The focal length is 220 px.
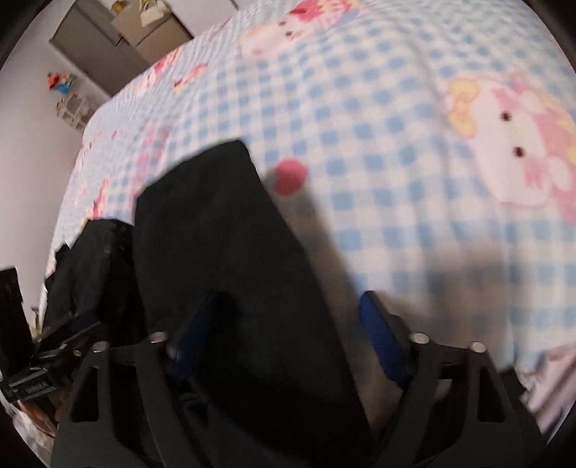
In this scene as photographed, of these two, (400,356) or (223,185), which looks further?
(223,185)

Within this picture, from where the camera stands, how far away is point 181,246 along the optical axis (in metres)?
0.125

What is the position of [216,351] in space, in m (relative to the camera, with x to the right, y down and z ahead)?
(-0.038, 0.062, 0.104)

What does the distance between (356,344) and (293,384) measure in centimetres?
4.4

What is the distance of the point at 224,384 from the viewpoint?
0.313ft

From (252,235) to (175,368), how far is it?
8.0 centimetres

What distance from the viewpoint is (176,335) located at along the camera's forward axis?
74mm

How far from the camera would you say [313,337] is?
0.102 m

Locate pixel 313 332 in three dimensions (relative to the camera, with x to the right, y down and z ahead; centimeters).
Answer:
(1.3, 4.7, 10.3)

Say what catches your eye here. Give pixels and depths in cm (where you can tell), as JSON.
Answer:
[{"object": "black garment", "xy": [230, 259], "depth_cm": 12.0}, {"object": "checkered bedsheet", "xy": [396, 126]}]

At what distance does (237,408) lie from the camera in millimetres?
86

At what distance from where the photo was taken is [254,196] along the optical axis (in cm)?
13.0

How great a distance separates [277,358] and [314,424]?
4.1 centimetres

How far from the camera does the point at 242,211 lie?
0.127 m

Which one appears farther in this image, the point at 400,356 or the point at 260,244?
the point at 260,244

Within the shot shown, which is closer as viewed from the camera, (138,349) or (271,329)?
(138,349)

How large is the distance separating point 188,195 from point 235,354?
0.101 m

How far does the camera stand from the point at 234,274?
118mm
